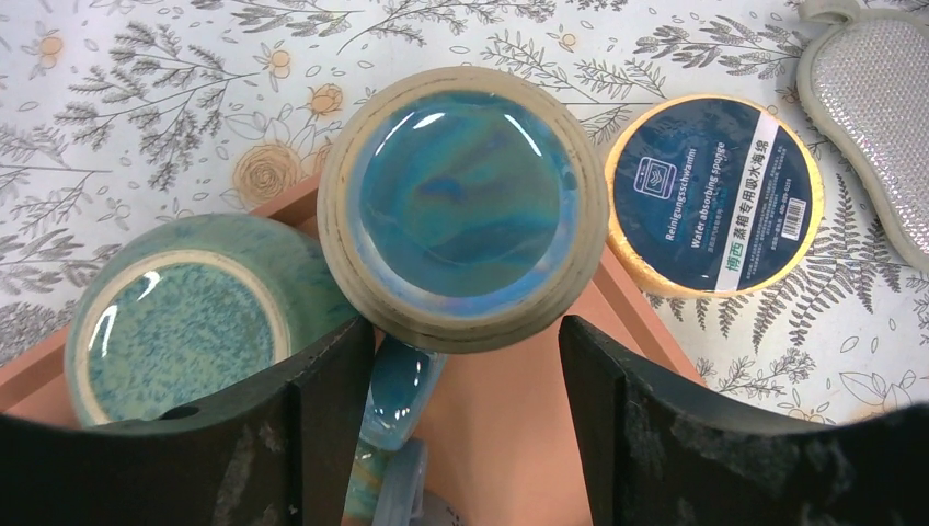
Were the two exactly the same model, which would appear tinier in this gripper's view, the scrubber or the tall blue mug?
The scrubber.
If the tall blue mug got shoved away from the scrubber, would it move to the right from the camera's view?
No.
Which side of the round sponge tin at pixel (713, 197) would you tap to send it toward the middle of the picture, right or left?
Right.
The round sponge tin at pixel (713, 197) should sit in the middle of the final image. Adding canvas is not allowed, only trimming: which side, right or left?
Left.
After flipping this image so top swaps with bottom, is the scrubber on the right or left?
Right.
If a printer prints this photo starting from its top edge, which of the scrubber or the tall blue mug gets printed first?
The scrubber.
